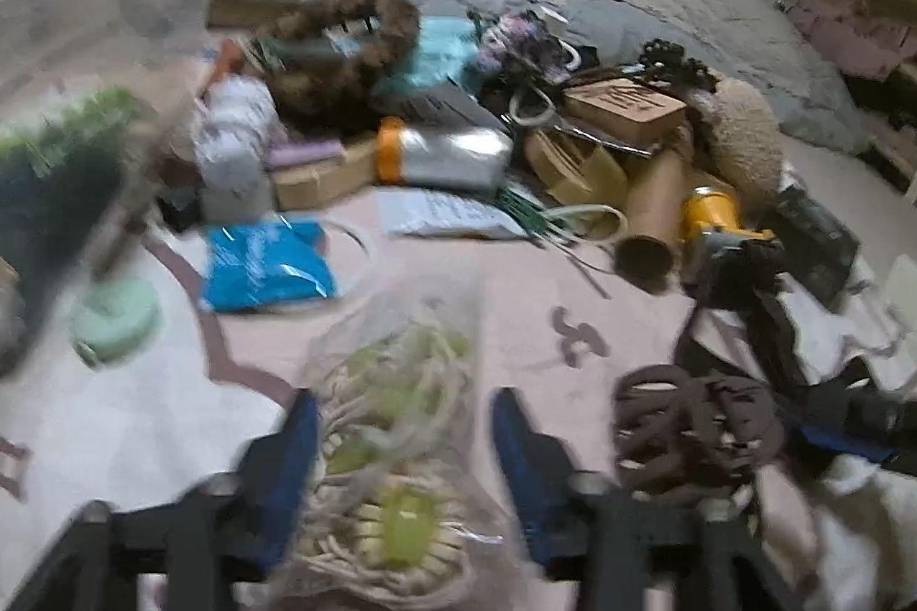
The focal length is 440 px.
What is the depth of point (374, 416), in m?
0.118
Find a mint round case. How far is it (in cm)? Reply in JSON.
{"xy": [115, 318], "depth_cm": 17.9}
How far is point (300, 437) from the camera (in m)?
0.097
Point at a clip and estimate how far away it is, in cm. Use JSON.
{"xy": [693, 436], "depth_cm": 13.2}
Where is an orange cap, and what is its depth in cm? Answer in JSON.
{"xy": [390, 151], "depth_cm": 28.2}
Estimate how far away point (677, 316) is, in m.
0.223
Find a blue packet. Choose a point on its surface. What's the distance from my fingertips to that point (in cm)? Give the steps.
Where the fingertips would meet: pixel (400, 403), depth: about 13.1 cm
Blue packet: pixel (266, 268), depth: about 20.7 cm
Ahead = object depth - fingertip depth = 20.7 - 13.1 = 7.6 cm
Right of the fingertips: about -6.5 cm
Down from the fingertips: about -4.5 cm
Straight-line distance = sqrt(ahead^2 + right^2 + down^2) = sqrt(7.6^2 + (-6.5)^2 + (-4.5)^2) = 11.0 cm
